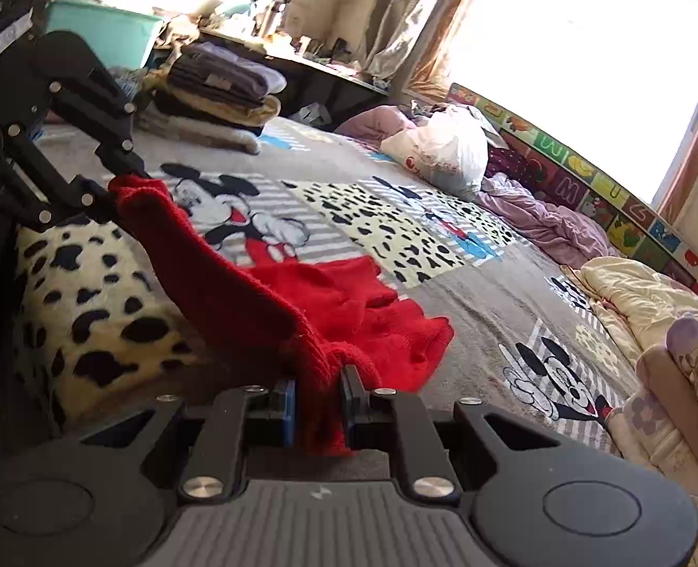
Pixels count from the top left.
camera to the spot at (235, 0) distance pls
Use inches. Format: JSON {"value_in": 60.6}
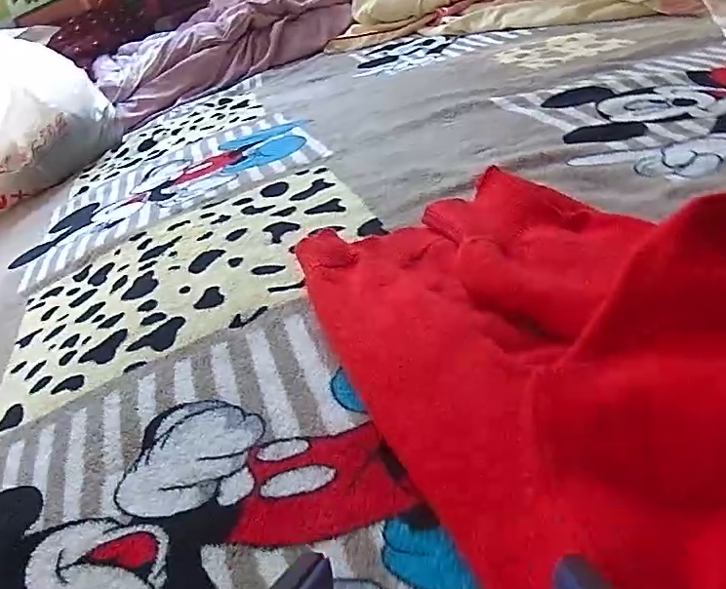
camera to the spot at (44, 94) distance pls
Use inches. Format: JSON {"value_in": 41.3}
